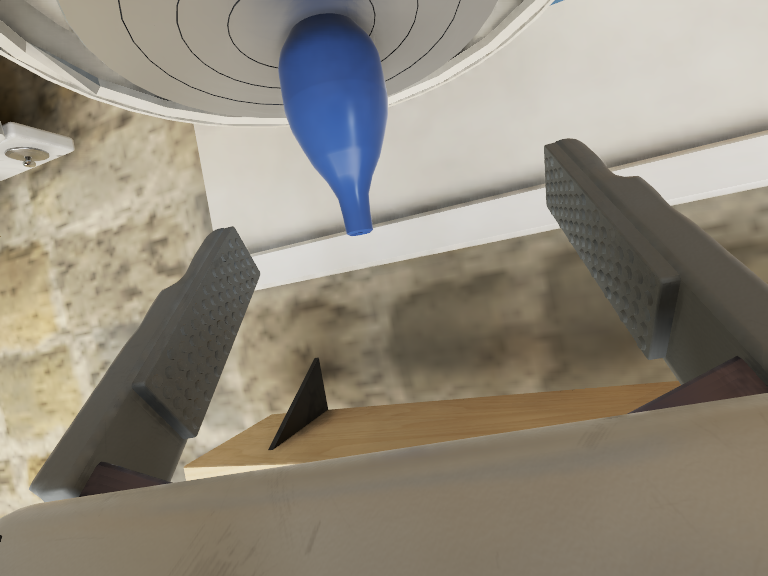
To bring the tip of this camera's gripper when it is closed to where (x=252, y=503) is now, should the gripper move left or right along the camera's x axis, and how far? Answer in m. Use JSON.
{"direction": "left", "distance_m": 0.016}

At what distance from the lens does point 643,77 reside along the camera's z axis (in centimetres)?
52.0

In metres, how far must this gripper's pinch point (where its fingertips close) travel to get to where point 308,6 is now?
0.205

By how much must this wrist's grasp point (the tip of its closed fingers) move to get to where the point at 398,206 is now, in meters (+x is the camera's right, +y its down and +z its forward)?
(0.021, -0.098, 0.490)

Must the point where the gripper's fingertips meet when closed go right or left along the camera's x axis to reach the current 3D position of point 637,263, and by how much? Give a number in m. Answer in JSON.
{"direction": "right", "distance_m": 0.048}

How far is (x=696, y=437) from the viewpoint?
41 millimetres

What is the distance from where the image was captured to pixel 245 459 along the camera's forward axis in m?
0.532

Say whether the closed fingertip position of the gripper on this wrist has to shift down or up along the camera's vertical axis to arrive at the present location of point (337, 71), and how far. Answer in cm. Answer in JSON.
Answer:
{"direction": "up", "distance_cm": 11.3}

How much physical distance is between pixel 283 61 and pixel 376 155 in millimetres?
86

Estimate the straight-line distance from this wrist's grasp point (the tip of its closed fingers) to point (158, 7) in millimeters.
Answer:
219

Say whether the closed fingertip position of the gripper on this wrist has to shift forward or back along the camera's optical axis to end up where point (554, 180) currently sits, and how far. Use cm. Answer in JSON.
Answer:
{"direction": "back", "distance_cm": 1.8}

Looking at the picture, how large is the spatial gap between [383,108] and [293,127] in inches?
2.50

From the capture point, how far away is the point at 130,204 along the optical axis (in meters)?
0.879

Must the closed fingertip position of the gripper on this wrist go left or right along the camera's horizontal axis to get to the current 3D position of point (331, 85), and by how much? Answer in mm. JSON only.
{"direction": "left", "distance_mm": 35}

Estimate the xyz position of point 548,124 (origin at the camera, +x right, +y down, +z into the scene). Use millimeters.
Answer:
(219, -218, 559)

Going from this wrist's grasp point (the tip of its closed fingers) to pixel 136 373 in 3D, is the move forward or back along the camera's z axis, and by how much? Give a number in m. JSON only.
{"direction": "back", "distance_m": 0.049}

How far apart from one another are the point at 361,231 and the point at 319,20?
0.455ft

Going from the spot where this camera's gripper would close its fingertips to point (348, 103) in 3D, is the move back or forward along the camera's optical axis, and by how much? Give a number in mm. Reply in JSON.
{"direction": "forward", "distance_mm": 126}

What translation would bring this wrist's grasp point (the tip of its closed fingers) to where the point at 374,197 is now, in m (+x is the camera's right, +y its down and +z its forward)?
(-0.016, -0.115, 0.501)

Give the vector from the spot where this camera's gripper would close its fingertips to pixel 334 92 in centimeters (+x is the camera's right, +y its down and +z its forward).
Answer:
(-3.3, -10.0, 12.3)
